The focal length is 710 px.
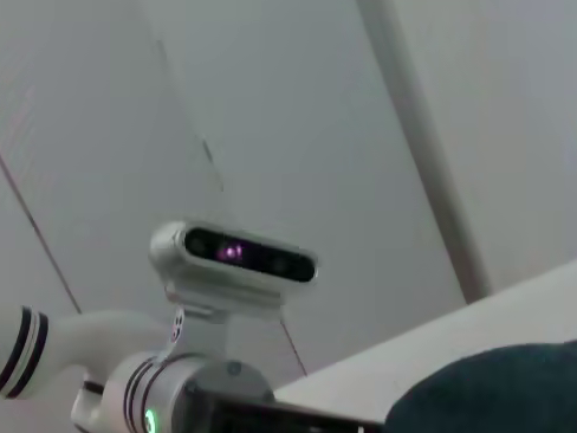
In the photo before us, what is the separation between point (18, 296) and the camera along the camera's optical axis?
133.9 centimetres

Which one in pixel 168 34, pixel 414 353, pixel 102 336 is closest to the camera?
pixel 102 336

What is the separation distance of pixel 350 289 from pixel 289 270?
1.03 metres

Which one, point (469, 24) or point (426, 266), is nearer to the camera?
point (469, 24)

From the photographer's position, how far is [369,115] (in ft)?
4.22

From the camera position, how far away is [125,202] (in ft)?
4.31

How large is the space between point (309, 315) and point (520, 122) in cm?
59.1

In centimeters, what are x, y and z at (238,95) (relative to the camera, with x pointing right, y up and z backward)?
(-9.0, 21.6, -128.0)

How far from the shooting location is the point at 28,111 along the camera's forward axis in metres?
1.26

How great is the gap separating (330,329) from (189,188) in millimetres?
385

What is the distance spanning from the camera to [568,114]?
83.6cm

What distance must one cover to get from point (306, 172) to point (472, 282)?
0.38 meters

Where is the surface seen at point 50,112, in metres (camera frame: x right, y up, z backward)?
(-0.422, 0.183, -1.268)

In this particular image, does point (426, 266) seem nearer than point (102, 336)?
No

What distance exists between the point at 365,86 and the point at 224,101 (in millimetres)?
253

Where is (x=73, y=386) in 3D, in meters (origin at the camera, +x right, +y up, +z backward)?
(-0.421, -0.334, -1.396)

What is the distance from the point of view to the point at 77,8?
1237 mm

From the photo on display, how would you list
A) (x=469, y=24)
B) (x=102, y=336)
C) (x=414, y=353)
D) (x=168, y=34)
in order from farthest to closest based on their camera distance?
(x=168, y=34) > (x=469, y=24) > (x=414, y=353) > (x=102, y=336)

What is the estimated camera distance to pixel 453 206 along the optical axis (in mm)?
1306

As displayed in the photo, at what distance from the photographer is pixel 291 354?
139.4 centimetres

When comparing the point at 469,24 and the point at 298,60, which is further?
the point at 298,60

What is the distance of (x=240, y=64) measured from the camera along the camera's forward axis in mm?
1268

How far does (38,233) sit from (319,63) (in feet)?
1.97
